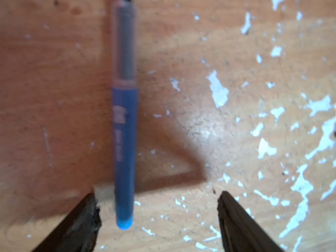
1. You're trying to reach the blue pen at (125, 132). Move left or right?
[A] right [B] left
B
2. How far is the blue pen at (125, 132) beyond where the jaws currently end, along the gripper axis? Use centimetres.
0.7 cm
